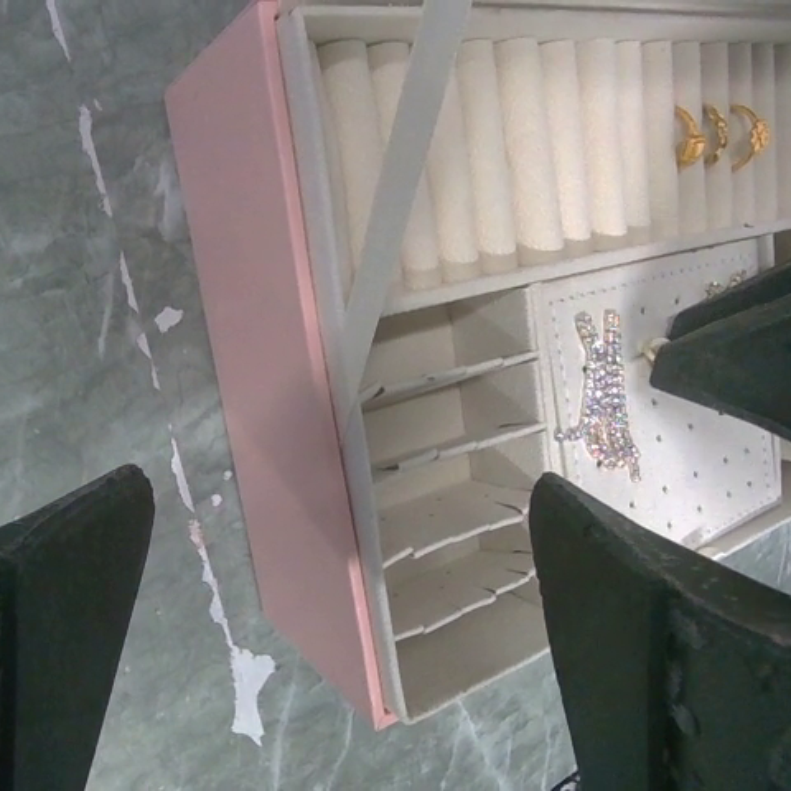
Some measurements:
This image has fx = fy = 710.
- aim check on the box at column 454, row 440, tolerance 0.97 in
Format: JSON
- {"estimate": false}
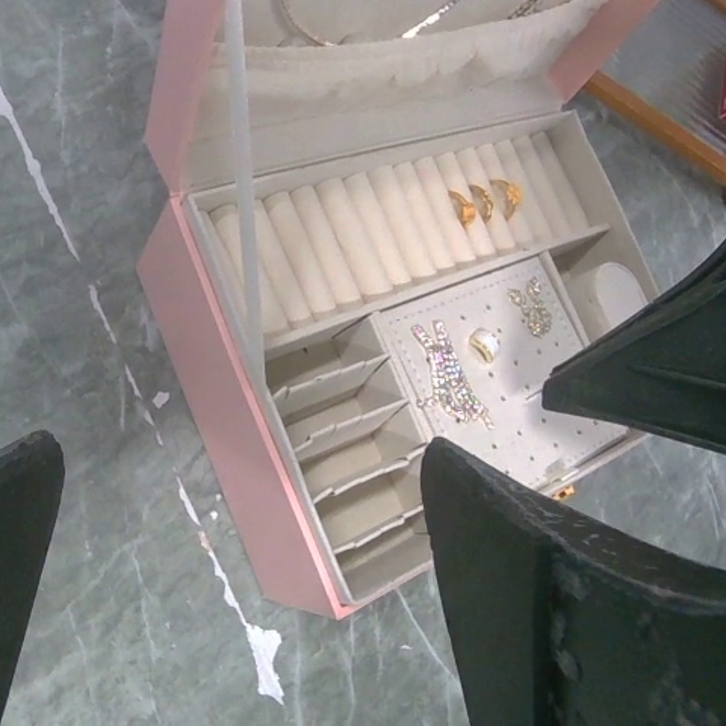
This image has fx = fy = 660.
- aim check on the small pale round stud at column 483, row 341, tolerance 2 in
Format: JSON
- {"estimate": false}
